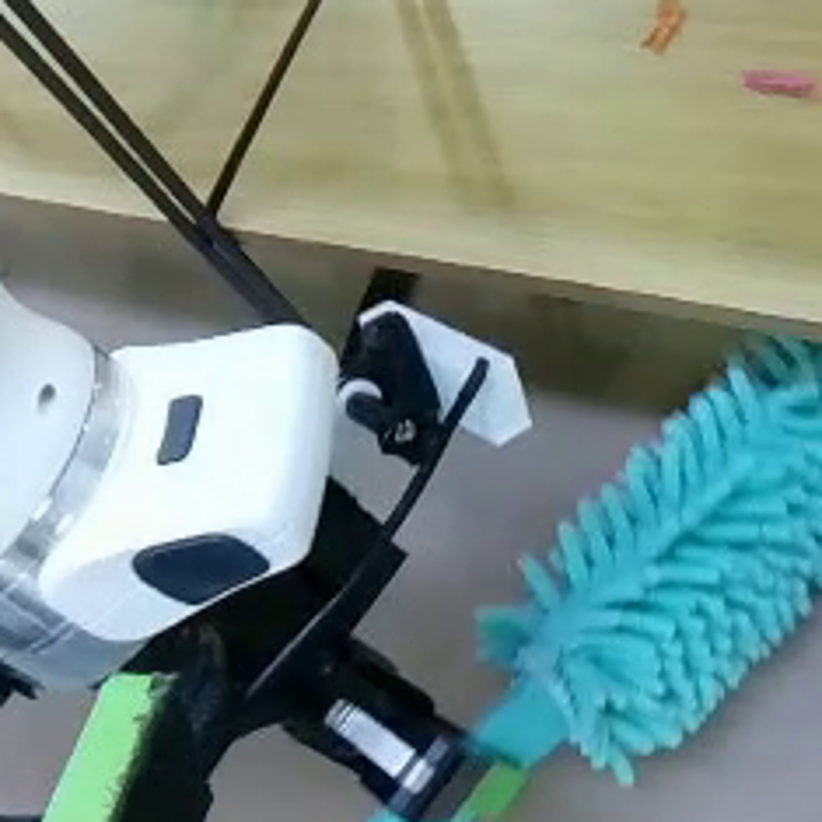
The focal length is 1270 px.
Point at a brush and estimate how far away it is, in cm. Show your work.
Location: (697, 561)
Edges: (522, 562), (690, 730)
Span in the image = √((690 − 522)² + (730 − 562)²) = 238 px
True span ≈ 9.5 cm
Distance = focal length × true span / span in the image = 1270 × 9.5 / 238 = 50.7 cm
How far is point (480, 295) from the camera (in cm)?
65.2
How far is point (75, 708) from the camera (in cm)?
60.7
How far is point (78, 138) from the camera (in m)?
0.561
